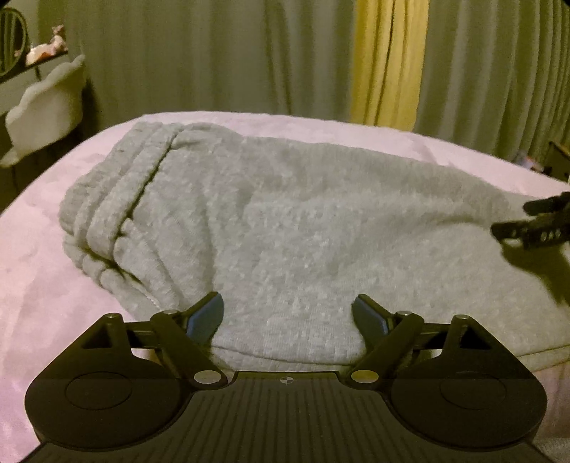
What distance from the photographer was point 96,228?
0.13 meters

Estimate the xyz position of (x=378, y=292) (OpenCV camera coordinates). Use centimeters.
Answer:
(6.1, 3.6, 16.1)

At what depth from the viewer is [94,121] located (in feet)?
3.58

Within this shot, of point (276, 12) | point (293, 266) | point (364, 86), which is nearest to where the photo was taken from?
point (293, 266)

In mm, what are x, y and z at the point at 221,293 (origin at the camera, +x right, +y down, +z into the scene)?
(-37, 34, 156)

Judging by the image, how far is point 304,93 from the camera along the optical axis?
1.03m

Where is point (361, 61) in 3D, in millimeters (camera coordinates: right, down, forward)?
(333, -742, 919)

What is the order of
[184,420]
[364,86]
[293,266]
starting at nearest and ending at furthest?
[184,420]
[293,266]
[364,86]

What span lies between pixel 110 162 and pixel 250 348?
6.18 inches

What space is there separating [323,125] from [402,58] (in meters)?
0.86

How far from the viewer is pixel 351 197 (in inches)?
7.89

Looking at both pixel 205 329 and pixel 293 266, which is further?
pixel 293 266

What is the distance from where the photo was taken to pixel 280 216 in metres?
0.19

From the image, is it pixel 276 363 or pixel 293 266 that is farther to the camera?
pixel 293 266

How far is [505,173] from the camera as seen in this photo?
354 millimetres

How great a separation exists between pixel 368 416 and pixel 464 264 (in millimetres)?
179

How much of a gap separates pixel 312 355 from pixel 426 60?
1.27 m

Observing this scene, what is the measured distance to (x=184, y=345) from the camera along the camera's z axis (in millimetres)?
75

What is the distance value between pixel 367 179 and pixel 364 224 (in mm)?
50

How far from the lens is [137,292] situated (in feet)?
0.48

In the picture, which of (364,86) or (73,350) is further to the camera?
(364,86)

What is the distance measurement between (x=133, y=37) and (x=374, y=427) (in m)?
1.42

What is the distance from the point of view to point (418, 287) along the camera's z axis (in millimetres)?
162
